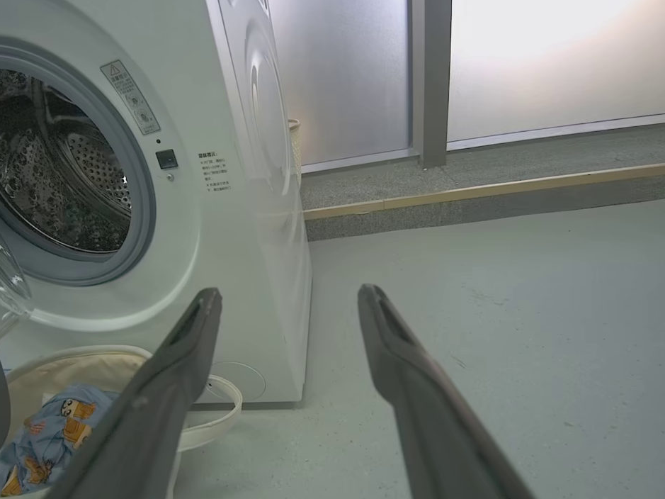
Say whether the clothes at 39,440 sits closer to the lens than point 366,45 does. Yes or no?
yes
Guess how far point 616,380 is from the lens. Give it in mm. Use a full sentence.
The estimated depth of point 616,380 from the camera is 639 mm.
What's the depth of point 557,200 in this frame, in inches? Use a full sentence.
From where the picture was taken, point 557,200 is about 44.9 in away.
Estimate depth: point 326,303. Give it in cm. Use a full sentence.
Measured from the camera, point 326,303 is 88.8 cm away.
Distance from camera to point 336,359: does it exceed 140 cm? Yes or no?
no
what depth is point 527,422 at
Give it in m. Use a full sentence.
Point 527,422 has a depth from the camera of 0.588 m.
